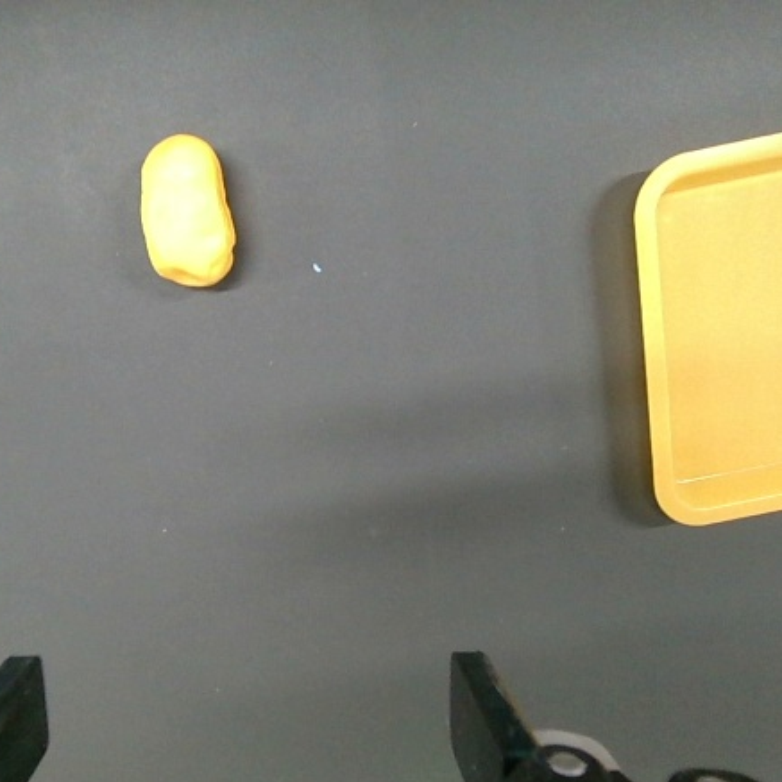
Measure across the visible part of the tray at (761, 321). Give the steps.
True size ≈ 26.6 cm
Endpoints: (747, 142), (747, 516)
Apparent size = 516 − 142 = 374 px
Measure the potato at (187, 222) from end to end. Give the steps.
True size ≈ 9.4 cm
Endpoints: (168, 136), (201, 286)
Apparent size = √((201 − 168)² + (286 − 136)²) = 154 px
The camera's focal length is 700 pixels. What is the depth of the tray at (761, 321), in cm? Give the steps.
Depth = focal length × true size ÷ apparent size = 700 × 26.6 ÷ 374 = 49.8 cm
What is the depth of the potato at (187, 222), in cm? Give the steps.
Depth = focal length × true size ÷ apparent size = 700 × 9.4 ÷ 154 = 42.7 cm
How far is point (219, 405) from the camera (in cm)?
50.9
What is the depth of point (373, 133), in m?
0.47
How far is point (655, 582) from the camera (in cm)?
55.3
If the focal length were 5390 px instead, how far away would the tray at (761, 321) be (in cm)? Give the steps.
Depth = focal length × true size ÷ apparent size = 5390 × 26.6 ÷ 374 = 383.4 cm
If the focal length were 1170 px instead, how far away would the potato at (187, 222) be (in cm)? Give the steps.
Depth = focal length × true size ÷ apparent size = 1170 × 9.4 ÷ 154 = 71.4 cm
